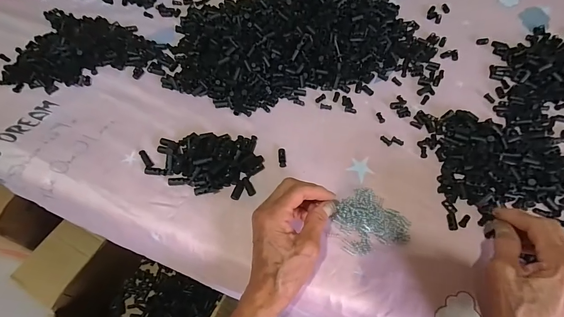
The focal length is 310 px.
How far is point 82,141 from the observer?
1.389 ft

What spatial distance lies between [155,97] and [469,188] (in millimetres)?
444

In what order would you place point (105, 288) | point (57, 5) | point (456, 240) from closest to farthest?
point (456, 240) < point (57, 5) < point (105, 288)

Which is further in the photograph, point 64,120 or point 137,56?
point 137,56

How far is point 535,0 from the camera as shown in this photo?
0.602 m

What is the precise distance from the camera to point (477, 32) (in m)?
0.553

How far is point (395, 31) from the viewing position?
1.786 feet

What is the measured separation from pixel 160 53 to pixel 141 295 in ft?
2.072

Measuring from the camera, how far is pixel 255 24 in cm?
49.2

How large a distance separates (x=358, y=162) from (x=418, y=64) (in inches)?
8.73

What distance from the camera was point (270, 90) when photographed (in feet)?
1.525

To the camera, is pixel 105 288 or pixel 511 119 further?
pixel 105 288

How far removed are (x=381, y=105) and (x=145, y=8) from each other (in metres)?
0.482

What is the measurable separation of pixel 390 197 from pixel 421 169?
0.062 metres

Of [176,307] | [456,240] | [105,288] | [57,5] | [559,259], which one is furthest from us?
[176,307]

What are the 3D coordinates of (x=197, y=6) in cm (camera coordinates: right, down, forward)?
(-16.2, -29.2, 59.9)

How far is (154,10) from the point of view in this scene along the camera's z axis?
59.6 centimetres

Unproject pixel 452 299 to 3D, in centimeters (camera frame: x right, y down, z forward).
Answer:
(17.5, 14.5, 32.1)

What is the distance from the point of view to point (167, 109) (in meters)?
0.454

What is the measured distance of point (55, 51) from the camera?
506mm

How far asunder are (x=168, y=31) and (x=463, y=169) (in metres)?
0.519

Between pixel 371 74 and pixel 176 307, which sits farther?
pixel 176 307

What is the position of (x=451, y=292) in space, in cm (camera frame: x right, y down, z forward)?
(17.6, 13.9, 32.5)
